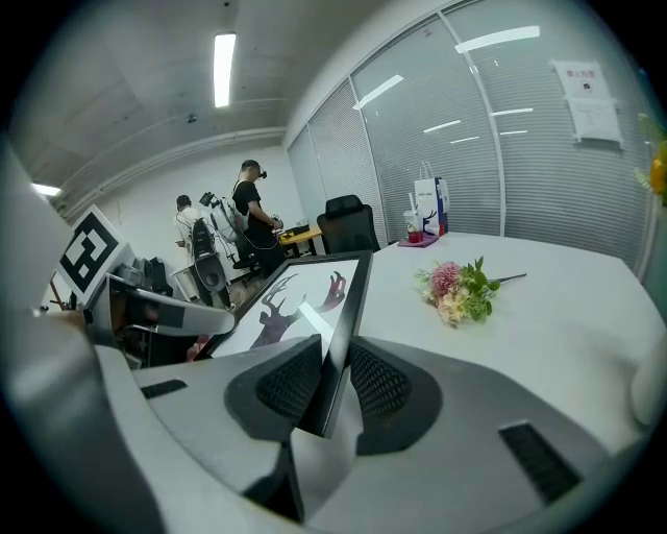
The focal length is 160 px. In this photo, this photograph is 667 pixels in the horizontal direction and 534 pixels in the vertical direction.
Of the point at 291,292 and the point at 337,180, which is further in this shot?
the point at 337,180

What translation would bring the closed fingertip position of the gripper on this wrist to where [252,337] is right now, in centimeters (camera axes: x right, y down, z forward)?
(-7.5, 1.9, 2.6)

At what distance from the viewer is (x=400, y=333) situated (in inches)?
10.32

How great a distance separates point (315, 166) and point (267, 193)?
139.5cm

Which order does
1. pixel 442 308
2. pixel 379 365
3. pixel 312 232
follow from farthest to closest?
pixel 312 232, pixel 442 308, pixel 379 365

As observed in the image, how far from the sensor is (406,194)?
1289 millimetres

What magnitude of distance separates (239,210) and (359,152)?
1.395 meters

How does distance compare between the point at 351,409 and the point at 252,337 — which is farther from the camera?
the point at 351,409

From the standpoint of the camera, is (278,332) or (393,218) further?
(393,218)

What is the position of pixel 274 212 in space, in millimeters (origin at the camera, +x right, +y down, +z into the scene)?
(-1393, -1118, 3250)

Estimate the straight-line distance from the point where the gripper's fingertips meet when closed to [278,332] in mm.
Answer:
56

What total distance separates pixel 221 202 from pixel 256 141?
279.3 cm

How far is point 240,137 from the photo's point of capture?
2.342 metres

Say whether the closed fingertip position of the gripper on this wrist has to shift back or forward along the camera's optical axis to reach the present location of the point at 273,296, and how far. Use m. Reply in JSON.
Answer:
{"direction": "forward", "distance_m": 0.059}

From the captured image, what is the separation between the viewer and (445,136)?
2.590 ft

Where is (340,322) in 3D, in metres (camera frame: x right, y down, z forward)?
(0.002, 0.049, 0.123)

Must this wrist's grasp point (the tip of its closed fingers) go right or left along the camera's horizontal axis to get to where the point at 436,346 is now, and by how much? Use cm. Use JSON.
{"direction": "right", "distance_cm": 16.6}

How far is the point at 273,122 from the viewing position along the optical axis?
266.2 cm

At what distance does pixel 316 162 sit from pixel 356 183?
1.028 m

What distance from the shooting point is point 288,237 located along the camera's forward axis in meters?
1.848

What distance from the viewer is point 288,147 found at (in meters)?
2.884

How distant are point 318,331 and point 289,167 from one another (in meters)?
3.989

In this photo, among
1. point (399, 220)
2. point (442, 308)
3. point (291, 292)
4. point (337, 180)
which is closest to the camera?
point (291, 292)

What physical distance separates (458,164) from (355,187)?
118.1 cm

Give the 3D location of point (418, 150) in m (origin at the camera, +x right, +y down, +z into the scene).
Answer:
(0.641, -0.890, 1.013)

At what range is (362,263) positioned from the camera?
171 millimetres

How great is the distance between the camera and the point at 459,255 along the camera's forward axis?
466 mm
